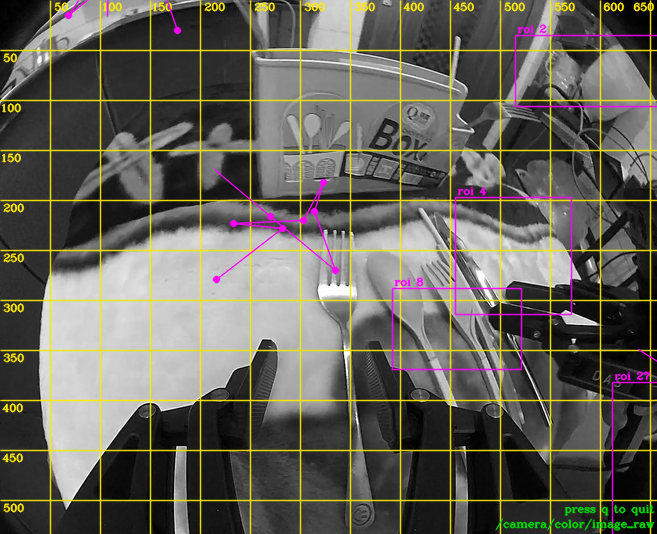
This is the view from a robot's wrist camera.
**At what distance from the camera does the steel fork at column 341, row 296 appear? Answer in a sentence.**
The z-distance from the camera to the steel fork at column 341, row 296 is 5.9 inches.

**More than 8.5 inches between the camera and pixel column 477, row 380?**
No.

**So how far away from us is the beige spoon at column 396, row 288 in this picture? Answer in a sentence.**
The estimated depth of the beige spoon at column 396, row 288 from the camera is 6.1 inches.

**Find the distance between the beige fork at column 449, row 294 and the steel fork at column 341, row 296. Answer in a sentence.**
As the crow flies, the beige fork at column 449, row 294 to the steel fork at column 341, row 296 is 2.9 inches.

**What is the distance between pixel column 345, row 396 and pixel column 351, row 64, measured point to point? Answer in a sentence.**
The distance from pixel column 345, row 396 to pixel column 351, row 64 is 7.4 inches.

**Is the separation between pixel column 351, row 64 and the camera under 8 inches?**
Yes.

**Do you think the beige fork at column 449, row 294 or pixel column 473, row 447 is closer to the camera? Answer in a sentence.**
In this photo, of the beige fork at column 449, row 294 and pixel column 473, row 447, the one closer to the camera is pixel column 473, row 447.

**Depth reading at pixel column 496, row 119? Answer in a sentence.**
The distance from the camera to pixel column 496, row 119 is 6.1 inches.

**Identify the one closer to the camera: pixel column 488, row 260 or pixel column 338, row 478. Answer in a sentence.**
Pixel column 488, row 260 and pixel column 338, row 478 differ in depth, and the closer of them is pixel column 338, row 478.

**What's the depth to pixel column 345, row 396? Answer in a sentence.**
The camera is separated from pixel column 345, row 396 by 4.9 inches.

